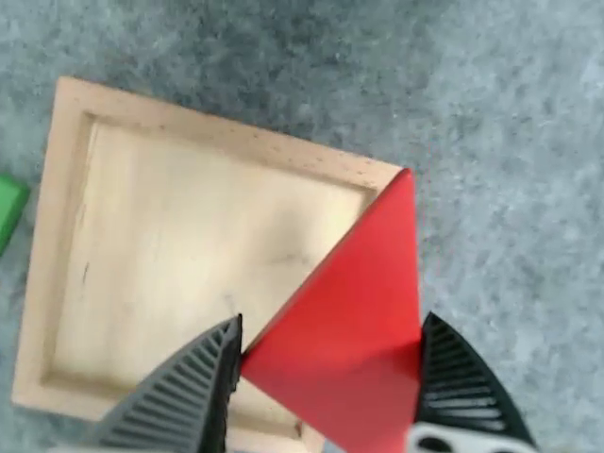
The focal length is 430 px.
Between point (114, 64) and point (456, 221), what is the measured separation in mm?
139

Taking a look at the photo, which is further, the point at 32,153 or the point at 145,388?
the point at 32,153

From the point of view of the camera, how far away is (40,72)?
144 mm

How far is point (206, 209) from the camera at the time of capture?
0.527 ft

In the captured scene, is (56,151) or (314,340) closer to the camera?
(314,340)

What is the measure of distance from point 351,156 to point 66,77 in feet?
0.315

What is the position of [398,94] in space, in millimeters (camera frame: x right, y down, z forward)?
(36, -49, 156)

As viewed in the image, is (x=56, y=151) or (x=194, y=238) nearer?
(x=56, y=151)

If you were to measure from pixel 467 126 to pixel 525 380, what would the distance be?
4.83 inches

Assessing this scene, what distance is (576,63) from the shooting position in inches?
6.18

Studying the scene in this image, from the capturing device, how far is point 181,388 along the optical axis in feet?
0.279

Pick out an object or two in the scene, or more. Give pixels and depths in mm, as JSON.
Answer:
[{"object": "red triangle", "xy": [362, 275], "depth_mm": 100}, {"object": "tray", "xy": [226, 141], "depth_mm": 144}]

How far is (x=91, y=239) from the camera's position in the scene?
160 mm

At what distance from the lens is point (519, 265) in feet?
0.593

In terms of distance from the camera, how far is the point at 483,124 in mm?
161

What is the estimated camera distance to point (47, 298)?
0.157 m

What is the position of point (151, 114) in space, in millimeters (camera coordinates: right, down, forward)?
(-49, -38, 140)

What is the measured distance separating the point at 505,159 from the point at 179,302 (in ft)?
0.460
